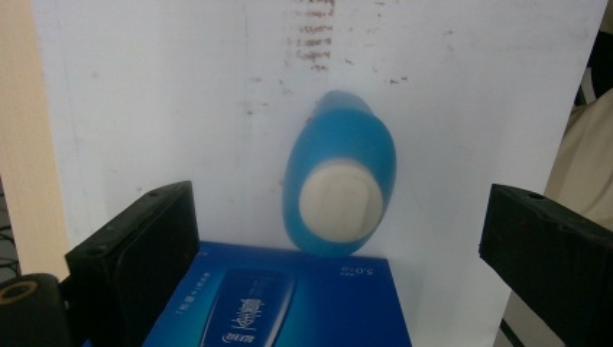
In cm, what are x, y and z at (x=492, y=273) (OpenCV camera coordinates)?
(20.3, 10.9, 34.1)

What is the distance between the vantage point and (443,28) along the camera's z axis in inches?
11.01

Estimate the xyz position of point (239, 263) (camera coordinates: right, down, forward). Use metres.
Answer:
(-0.068, 0.090, 0.315)

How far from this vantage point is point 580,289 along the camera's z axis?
0.07 meters

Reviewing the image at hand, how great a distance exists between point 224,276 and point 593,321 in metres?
0.28

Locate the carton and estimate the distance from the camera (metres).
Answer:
[289, 304], 0.266 metres

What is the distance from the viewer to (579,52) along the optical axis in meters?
0.28

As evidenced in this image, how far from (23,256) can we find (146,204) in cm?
42.0

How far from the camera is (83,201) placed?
13.39 inches

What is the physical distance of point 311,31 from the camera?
0.28 m

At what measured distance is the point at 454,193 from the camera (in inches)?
12.48

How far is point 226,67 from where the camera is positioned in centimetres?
29.4

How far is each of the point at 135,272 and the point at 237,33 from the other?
0.875 feet

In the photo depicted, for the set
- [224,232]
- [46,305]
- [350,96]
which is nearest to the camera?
[46,305]

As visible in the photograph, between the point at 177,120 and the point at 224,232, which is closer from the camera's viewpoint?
the point at 177,120

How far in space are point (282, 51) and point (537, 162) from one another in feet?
0.88

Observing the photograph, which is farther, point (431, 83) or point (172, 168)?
point (172, 168)

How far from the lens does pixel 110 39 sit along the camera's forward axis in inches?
11.44

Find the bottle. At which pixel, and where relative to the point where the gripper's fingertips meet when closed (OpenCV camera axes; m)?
(340,181), offset (0.003, -0.005, 0.004)
